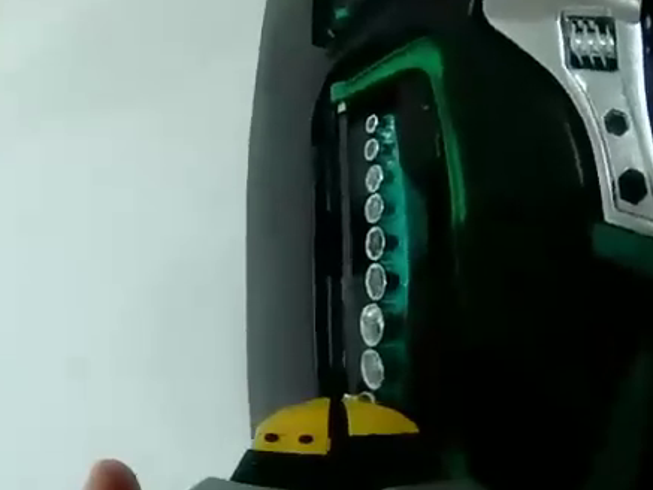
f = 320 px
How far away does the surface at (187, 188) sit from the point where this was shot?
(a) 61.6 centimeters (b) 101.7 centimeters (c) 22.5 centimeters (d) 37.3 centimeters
d
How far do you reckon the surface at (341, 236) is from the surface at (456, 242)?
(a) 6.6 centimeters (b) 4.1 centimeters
a
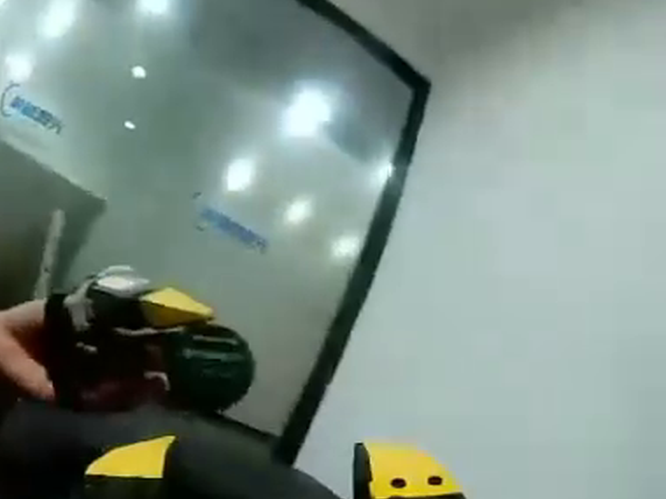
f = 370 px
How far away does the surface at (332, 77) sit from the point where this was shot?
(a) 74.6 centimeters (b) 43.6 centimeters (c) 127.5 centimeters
c
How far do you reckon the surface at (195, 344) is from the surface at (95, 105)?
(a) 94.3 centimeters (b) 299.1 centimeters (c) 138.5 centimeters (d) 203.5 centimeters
a
